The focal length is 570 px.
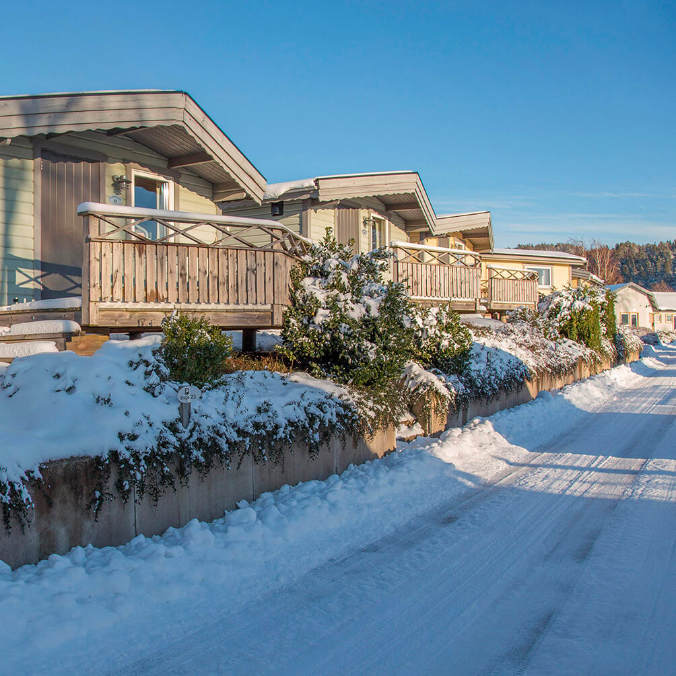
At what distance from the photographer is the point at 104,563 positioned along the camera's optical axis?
4215 millimetres

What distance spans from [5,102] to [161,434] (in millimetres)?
6909

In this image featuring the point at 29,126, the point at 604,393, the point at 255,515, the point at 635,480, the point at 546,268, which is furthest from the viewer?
the point at 546,268

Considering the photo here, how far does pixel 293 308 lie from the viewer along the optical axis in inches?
336

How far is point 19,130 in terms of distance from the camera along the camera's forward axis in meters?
9.04

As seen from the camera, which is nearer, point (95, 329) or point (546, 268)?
point (95, 329)

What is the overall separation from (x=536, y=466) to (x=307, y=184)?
1062 centimetres

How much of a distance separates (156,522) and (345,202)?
46.3 ft

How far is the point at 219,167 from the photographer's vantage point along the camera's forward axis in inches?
493

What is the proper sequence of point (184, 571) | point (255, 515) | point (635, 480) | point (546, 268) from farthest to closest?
point (546, 268), point (635, 480), point (255, 515), point (184, 571)

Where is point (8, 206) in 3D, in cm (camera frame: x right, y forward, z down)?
(-580, 996, -231)

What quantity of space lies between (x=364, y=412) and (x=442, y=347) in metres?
3.53

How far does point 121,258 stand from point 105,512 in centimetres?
417

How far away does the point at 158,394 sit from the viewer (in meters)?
5.69

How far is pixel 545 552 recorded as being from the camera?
4.85m

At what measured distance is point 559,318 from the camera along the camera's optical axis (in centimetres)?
1900

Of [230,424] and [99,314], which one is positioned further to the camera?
[99,314]

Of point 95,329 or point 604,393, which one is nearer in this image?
point 95,329

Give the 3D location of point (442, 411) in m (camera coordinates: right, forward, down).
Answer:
(1.72, 9.33, 1.20)

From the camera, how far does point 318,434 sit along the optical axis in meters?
6.68

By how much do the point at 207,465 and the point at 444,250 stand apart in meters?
12.5

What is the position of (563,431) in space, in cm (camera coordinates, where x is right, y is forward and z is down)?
(412, 1032, 171)

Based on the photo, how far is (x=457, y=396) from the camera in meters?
9.91
